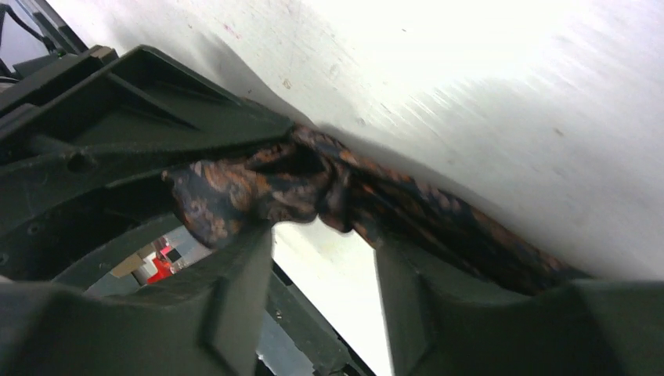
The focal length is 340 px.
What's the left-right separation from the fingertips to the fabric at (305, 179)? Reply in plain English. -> It comes to 0.6 cm to the left.
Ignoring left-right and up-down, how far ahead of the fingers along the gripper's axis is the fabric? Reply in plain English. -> About 0.8 cm along the axis.
